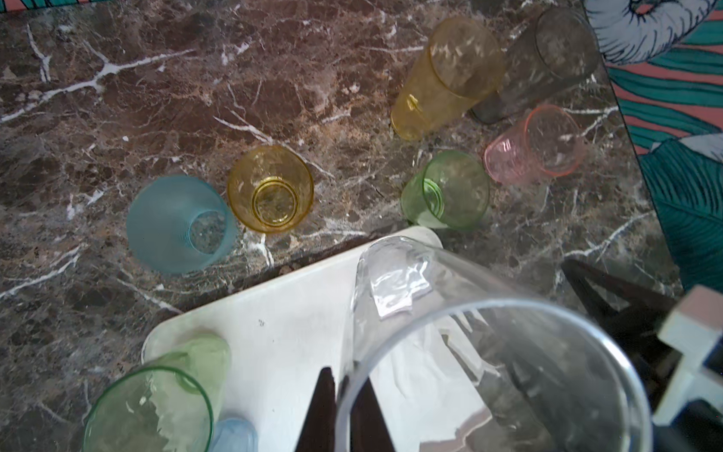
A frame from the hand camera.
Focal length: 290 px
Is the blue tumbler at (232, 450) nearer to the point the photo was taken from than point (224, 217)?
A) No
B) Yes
A)
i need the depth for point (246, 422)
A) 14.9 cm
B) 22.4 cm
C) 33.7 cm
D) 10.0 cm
C)
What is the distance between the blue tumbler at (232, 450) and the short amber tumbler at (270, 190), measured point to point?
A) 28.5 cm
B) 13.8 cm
A)
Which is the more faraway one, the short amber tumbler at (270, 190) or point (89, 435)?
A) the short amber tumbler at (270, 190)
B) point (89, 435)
A)
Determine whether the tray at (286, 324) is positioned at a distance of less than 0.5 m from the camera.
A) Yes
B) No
A)
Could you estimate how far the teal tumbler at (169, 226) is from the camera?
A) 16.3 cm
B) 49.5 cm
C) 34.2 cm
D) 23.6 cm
D)
